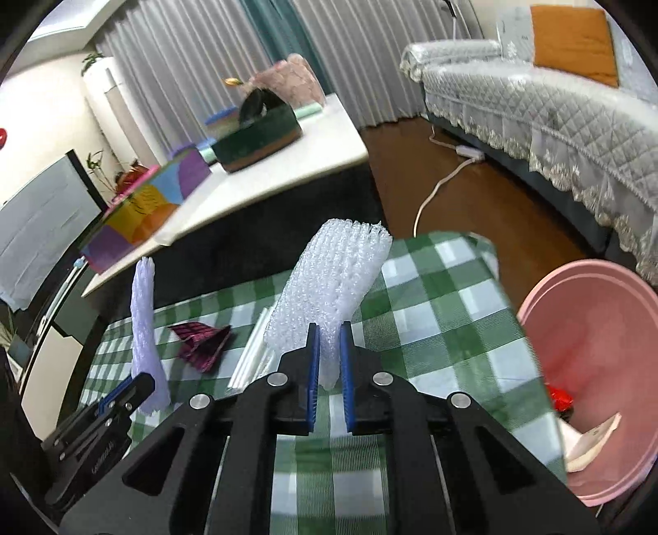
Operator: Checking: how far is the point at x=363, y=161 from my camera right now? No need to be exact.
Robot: about 20 centimeters
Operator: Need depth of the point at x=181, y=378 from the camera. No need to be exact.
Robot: about 23 centimeters
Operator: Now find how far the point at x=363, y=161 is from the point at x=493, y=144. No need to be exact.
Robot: about 84 centimeters
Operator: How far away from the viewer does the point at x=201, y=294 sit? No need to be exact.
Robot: about 31 centimeters
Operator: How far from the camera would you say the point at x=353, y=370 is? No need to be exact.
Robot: about 9 centimeters
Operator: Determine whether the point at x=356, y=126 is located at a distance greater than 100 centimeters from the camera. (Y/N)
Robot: Y
